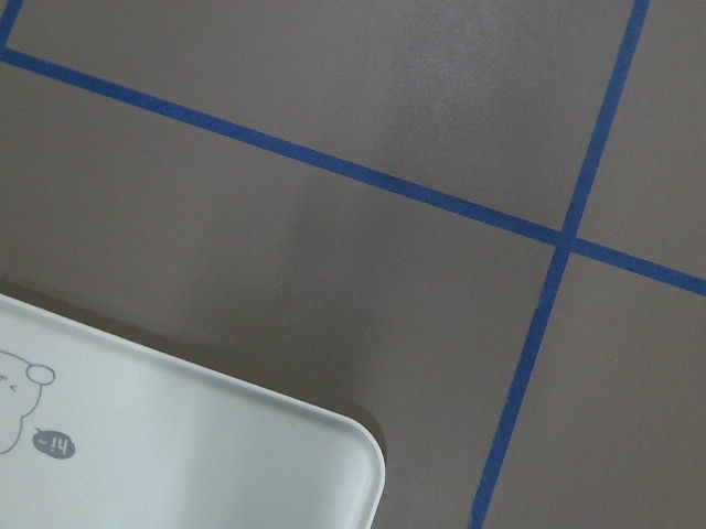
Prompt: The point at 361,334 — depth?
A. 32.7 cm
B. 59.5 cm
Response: A. 32.7 cm

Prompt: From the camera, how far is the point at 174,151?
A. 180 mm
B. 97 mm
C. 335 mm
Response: C. 335 mm

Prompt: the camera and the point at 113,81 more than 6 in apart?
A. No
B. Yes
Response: B. Yes

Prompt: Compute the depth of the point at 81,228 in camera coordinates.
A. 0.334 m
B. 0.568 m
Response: A. 0.334 m

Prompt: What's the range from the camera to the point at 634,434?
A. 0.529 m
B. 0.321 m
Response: B. 0.321 m

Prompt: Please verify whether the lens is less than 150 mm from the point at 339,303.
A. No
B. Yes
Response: A. No

